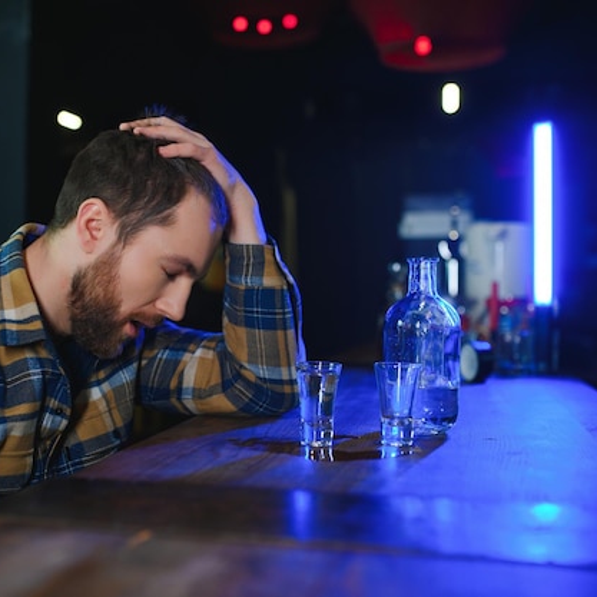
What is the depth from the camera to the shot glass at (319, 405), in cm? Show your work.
Edges: (319, 361), (310, 459)
True span parallel to the image plane ~ 14.5 cm
Apparent span = sqrt((319 - 310)**2 + (459 - 361)**2) = 98 px
Focal length ~ 860 px
Distance = focal length * true span / apparent span = 860 * 14.5 / 98 = 127.2 cm
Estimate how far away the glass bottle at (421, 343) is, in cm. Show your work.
Edges: (421, 257), (421, 435)
True span parallel to the image plane ~ 32.7 cm
Apparent span = 435 - 257 = 178 px
Distance = focal length * true span / apparent span = 860 * 32.7 / 178 = 158.0 cm
